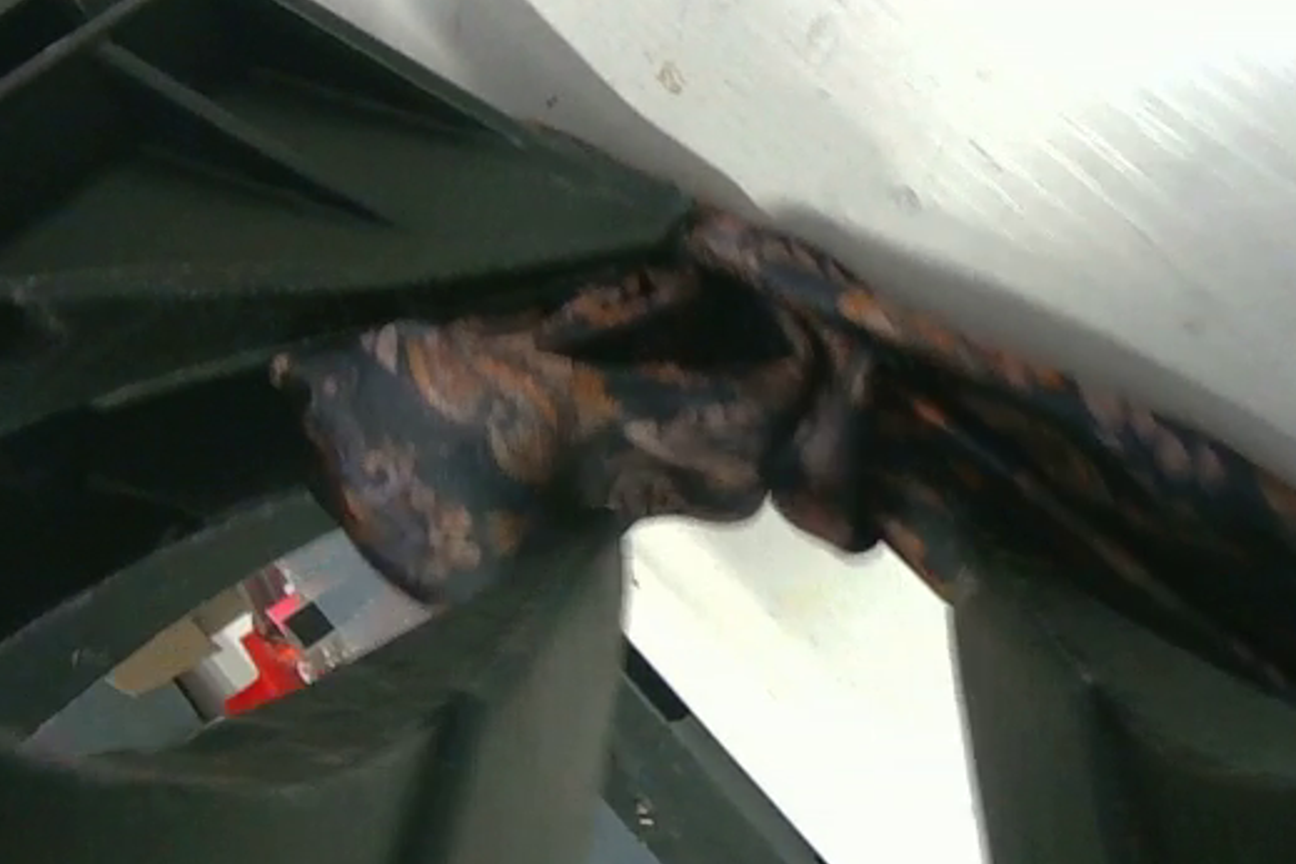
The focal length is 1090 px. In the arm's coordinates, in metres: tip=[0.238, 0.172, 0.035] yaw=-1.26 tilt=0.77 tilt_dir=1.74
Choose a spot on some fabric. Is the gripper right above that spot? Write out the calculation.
Fabric: at (730, 383)
Where the gripper would land: (899, 448)
Gap right in the image ≈ -0.008 m
Gap up in the image ≈ 0.025 m
Image right, in the arm's axes = (cos(yaw), sin(yaw)) = (cos(-1.26), sin(-1.26)) = (0.306, -0.952)
Image up, in the arm's axes = (-sin(yaw), cos(yaw)) = (0.952, 0.306)
Move = gap right × image right + gap up × image up = -0.008 × (0.306, -0.952) + 0.025 × (0.952, 0.306) = (0.021, 0.015) m
Goal = tip + move = (0.238, 0.172) + (0.021, 0.015) = (0.259, 0.187) m
Length of the move = √(0.021² + 0.015²) = 0.026 m
Lined up (within 0.02 m)? 0.026 ≥ 0.02, so no
